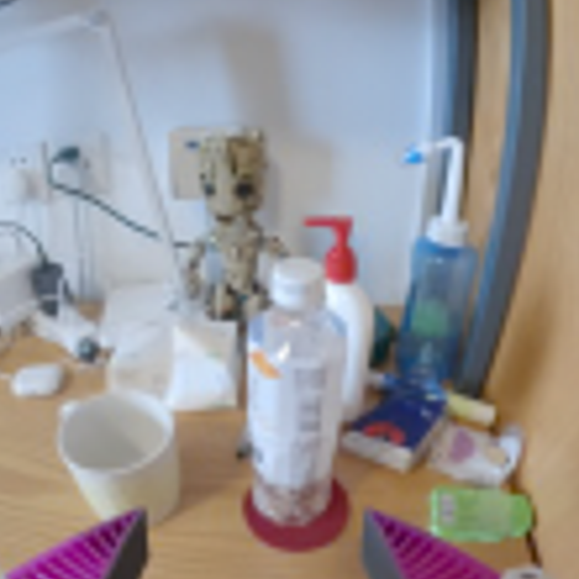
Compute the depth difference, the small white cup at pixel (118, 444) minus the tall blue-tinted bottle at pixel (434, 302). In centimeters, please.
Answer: -6.7 cm.
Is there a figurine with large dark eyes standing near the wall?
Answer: Yes, a figurine with large dark eyes stands near the wall.
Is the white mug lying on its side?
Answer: No, it is upright.
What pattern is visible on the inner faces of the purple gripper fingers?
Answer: Parallel ridges
